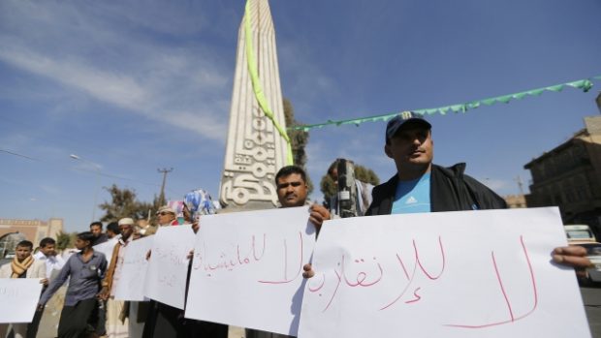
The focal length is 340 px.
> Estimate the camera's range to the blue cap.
1367mm
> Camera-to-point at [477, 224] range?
1081mm
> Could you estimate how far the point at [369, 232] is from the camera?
1182mm
